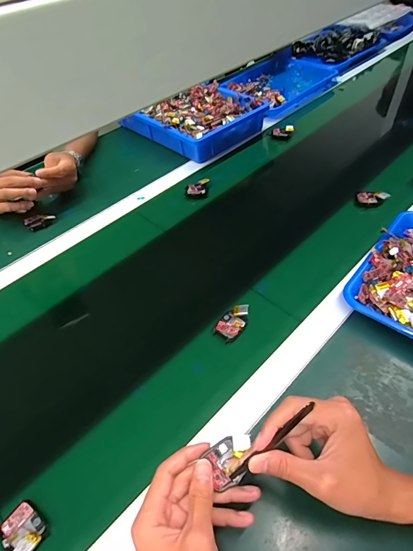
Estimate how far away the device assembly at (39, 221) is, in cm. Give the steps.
Edges: (25, 226), (55, 215)
True size ≈ 6.2 cm
Size in pixels = √((55 - 25)² + (226 - 215)²) = 32 px
Focal length ≈ 350 px
Distance = focal length × true size / size in pixels = 350 × 6.2 / 32 = 67.8 cm
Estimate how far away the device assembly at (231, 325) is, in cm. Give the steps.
Edges: (217, 334), (248, 304)
True size ≈ 6.1 cm
Size in pixels = √((248 - 217)² + (334 - 304)²) = 43 px
Distance = focal length × true size / size in pixels = 350 × 6.1 / 43 = 49.7 cm
